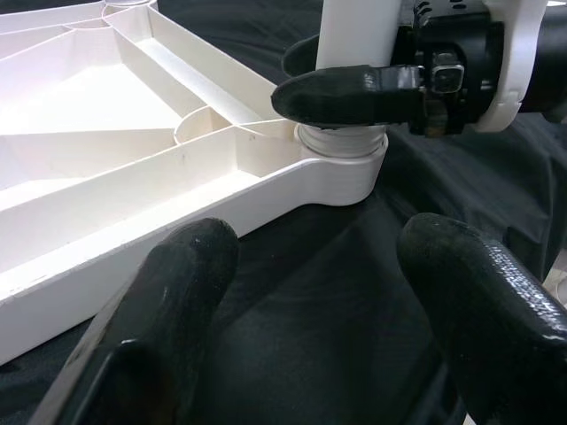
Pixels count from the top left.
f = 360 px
Question: Which one is deeper in the image, point (547, 217) or point (249, 315)?
Answer: Point (547, 217)

Question: How much further from the lens than point (182, 247) is point (426, 43), in centimeters?
Answer: ~6.8 cm

Question: Tell me the distance from the viewpoint to point (335, 251). In centimeters, please.
Answer: ~18.7 cm

Question: Give the depth of point (462, 253) relative to the camera. In centimeters, please.
Answer: ~7.2 cm

Question: What is the distance between the camera and point (403, 230), in centimeters?
Answer: ~9.8 cm

